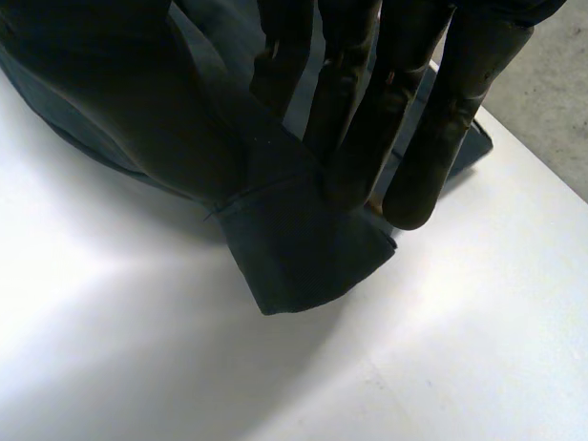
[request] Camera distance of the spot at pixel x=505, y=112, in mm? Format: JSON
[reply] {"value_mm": 615}
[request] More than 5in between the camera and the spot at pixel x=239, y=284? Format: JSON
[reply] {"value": true}
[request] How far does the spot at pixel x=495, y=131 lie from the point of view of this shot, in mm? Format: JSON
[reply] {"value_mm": 586}
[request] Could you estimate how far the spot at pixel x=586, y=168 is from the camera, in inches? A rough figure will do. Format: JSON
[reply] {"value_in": 22}
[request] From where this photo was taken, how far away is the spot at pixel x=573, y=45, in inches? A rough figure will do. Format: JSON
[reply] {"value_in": 21}
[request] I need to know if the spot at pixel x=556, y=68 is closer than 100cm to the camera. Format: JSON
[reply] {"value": true}
